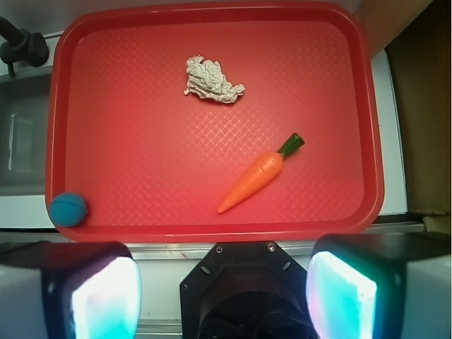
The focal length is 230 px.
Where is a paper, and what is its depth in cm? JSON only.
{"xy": [212, 82], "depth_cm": 28.0}
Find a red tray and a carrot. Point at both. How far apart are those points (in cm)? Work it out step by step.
Red tray: at (141, 176), depth ≈ 28.5 cm
Carrot: at (258, 176), depth ≈ 26.7 cm
Offset in the image plane ≈ 14.0 cm
Depth offset = 28.5 - 26.7 = 1.8 cm
Straight-line distance = √(offset in the image plane² + depth offset²) = √(14.0² + 1.8²) = 14.1 cm
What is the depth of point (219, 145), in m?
0.285
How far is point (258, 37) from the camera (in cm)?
29.7
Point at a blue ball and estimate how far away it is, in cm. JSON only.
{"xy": [68, 209], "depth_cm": 26.1}
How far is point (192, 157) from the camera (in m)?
0.285
